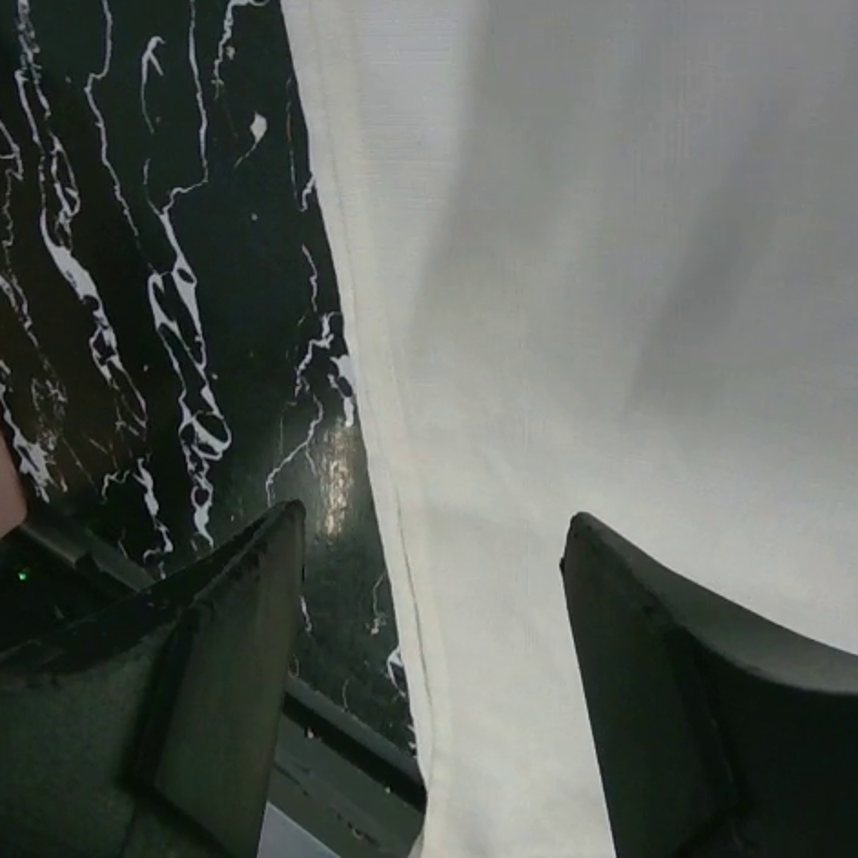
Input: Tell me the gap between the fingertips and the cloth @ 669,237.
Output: 7.6 cm.
